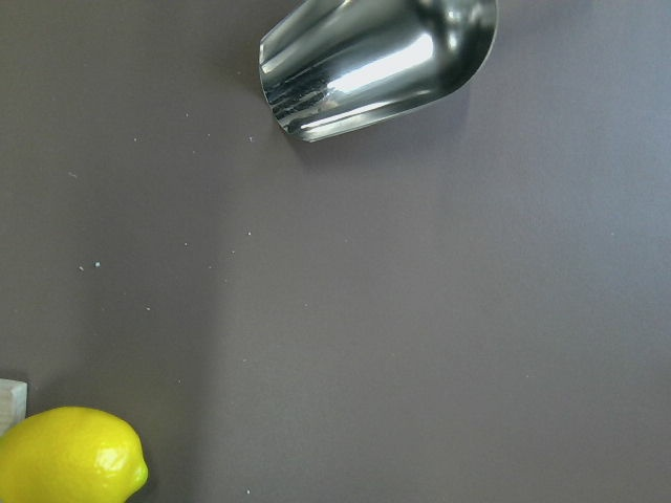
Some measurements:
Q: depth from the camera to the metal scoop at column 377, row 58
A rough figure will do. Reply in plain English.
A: 30 centimetres from the camera.
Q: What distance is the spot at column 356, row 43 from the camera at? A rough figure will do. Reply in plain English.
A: Its depth is about 29 centimetres.
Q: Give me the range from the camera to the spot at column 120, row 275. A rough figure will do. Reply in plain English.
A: Its depth is about 33 centimetres.
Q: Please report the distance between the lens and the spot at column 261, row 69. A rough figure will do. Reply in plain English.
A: Maybe 31 centimetres.
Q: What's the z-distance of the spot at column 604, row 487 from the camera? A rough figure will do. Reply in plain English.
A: Around 36 centimetres.
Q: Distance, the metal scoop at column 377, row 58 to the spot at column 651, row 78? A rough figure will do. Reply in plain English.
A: They're about 19 centimetres apart.
